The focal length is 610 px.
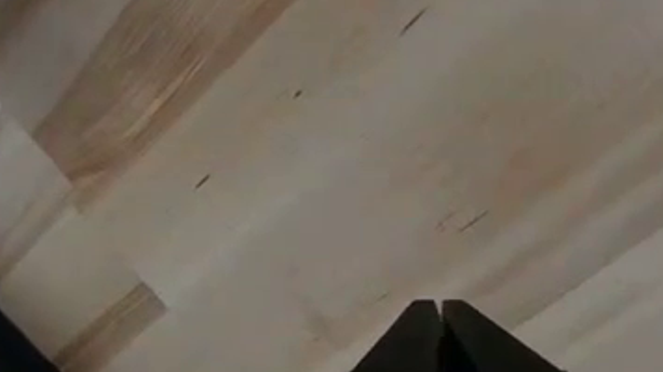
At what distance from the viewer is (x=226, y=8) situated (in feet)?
0.586

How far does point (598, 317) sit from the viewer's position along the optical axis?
16.5 cm

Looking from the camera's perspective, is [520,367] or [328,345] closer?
[520,367]

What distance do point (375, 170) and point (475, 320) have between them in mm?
88

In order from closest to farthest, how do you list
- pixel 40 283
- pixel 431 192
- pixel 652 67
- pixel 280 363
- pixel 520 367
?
pixel 520 367, pixel 652 67, pixel 431 192, pixel 280 363, pixel 40 283

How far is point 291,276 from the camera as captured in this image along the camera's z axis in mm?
190

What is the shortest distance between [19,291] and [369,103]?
0.144m

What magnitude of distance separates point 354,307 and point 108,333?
0.296ft

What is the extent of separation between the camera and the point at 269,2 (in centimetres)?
17.5

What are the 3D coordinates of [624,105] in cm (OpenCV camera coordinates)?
(7.7, -2.1, 15.2)

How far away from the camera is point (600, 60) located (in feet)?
0.499

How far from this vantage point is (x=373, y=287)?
183mm

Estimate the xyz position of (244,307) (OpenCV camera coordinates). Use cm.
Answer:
(-2.8, 4.0, 19.7)

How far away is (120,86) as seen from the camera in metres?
0.193

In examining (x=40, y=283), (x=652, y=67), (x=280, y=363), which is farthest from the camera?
(x=40, y=283)

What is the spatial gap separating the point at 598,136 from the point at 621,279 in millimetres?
41

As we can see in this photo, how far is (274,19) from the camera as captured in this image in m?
0.175

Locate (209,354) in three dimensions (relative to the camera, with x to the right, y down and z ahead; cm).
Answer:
(-4.1, 5.7, 20.5)

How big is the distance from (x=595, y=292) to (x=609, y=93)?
0.056 m

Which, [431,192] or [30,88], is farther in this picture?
[30,88]

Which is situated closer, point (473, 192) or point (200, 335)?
point (473, 192)

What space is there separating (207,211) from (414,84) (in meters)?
0.076

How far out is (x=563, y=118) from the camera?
0.158m
